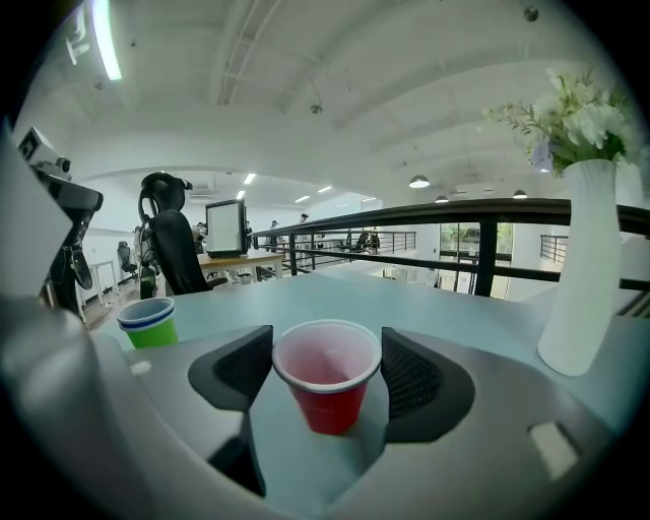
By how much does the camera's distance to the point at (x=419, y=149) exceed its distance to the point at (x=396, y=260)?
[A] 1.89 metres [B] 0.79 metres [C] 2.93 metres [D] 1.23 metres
[C]
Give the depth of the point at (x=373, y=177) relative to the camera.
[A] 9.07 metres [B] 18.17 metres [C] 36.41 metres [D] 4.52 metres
[D]
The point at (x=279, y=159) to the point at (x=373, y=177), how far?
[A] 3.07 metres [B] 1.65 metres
[A]
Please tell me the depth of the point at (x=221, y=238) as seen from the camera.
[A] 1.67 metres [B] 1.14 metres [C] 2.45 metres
[B]
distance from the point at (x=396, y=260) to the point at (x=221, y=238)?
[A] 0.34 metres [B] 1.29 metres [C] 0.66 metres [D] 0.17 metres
[B]
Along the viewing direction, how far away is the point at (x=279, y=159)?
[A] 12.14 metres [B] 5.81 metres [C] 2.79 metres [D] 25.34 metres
[C]
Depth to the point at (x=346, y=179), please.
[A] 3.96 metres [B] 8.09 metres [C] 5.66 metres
[A]
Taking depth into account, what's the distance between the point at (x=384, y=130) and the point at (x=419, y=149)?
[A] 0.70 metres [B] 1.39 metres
[B]
